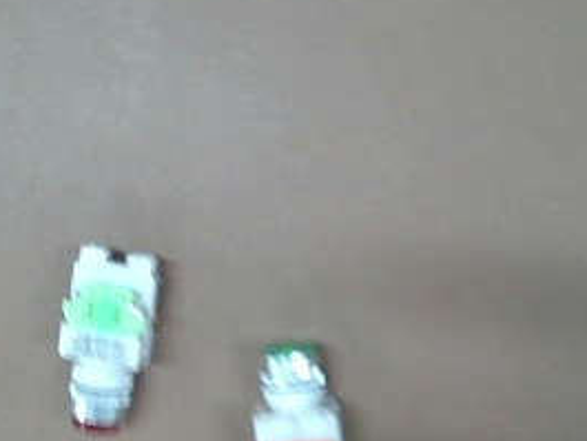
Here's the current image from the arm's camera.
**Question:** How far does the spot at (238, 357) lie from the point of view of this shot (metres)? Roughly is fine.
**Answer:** 0.40 metres

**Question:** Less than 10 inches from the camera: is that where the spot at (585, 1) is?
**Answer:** No

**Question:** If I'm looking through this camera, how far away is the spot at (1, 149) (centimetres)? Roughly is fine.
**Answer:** 41 centimetres

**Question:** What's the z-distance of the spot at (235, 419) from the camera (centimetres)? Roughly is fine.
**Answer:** 40 centimetres

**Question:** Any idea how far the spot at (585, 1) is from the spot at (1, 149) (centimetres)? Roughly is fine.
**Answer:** 27 centimetres

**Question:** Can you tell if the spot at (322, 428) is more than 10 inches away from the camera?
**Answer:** Yes

